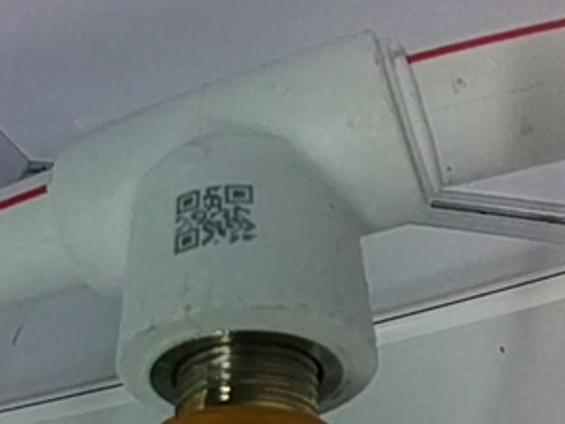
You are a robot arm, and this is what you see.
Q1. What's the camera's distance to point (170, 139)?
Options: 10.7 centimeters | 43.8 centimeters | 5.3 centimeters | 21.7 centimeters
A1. 10.7 centimeters

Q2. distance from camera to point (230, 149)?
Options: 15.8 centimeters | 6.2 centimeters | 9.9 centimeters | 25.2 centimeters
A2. 9.9 centimeters

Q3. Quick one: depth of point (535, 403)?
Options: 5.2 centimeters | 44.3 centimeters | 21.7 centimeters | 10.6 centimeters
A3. 44.3 centimeters

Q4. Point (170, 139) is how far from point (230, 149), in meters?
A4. 0.013 meters.

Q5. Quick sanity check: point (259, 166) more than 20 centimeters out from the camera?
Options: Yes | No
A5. No

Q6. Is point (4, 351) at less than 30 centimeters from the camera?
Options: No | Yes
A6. No

